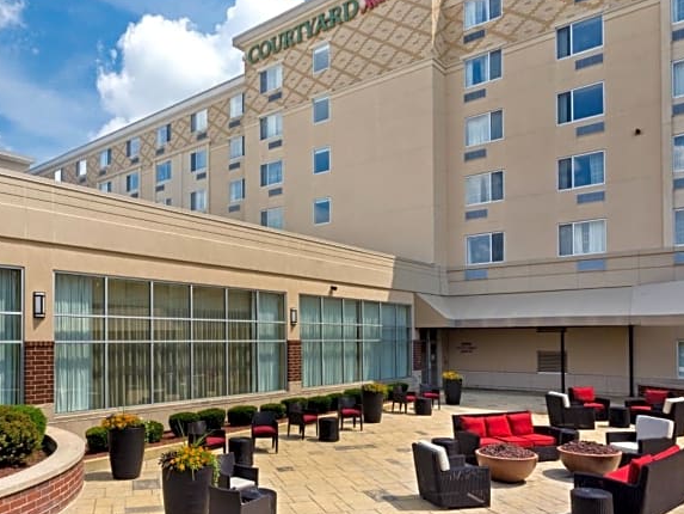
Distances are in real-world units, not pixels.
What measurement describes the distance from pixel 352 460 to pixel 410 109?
60.6 ft

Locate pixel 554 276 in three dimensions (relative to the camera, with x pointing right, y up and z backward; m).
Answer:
(8.22, -0.79, -24.64)

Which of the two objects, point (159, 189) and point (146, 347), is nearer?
point (146, 347)

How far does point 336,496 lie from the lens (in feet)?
31.2

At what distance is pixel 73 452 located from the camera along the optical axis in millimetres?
8899

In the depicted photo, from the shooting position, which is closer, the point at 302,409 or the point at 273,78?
the point at 302,409

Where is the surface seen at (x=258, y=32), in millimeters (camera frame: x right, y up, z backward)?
(-4473, 11791, -32941)

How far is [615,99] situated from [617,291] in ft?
23.1

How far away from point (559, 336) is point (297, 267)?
1190 cm

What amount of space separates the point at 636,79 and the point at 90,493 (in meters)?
22.6

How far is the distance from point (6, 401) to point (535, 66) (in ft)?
73.8

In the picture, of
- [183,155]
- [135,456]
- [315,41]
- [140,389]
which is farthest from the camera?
[183,155]

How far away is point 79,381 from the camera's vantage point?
41.2 ft

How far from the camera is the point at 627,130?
2339 centimetres

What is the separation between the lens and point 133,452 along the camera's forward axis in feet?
33.4

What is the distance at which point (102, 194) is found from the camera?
43.4 feet

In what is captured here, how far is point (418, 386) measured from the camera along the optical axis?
24.3 meters

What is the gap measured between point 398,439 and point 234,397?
453 cm

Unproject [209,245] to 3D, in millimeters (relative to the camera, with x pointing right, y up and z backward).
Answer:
(-3411, 284, -15670)

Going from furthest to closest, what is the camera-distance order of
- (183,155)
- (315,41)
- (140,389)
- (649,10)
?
(183,155) > (315,41) > (649,10) > (140,389)

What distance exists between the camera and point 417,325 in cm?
2514

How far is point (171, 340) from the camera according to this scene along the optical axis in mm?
14701
